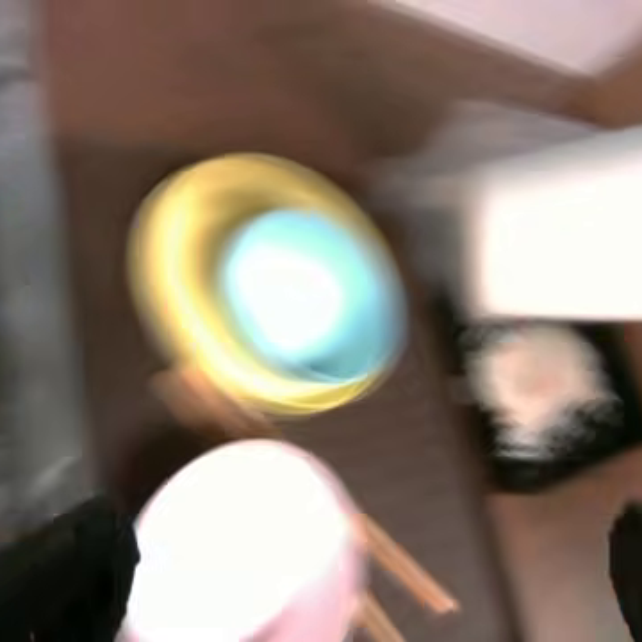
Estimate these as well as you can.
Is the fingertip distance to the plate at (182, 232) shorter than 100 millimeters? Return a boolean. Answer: false
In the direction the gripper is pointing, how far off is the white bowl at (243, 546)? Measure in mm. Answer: 157 millimeters
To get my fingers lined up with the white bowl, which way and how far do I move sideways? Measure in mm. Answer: left: 69 millimeters
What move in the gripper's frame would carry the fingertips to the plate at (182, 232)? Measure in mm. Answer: left: 120 millimeters, down: 39 millimeters, forward: 283 millimeters
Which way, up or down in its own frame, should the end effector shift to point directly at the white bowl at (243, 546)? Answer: down
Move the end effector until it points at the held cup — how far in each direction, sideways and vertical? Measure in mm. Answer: right: 79 millimeters, up: 16 millimeters
